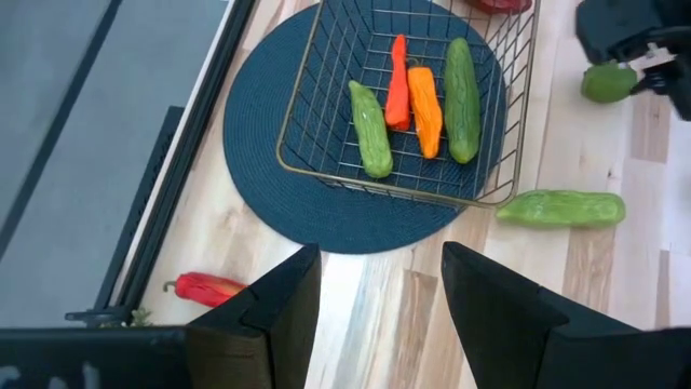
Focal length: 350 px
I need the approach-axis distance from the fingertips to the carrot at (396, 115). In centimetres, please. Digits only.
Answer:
34.4
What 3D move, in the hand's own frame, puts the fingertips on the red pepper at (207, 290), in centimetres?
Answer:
17.7 to the left / 18.6 down / 25.1 forward
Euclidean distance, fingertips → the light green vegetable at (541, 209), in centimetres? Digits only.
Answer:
32.6
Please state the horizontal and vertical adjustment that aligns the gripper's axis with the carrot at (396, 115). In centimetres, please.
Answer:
4.8 to the right / 0.5 up
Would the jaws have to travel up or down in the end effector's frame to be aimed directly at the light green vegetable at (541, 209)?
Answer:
down
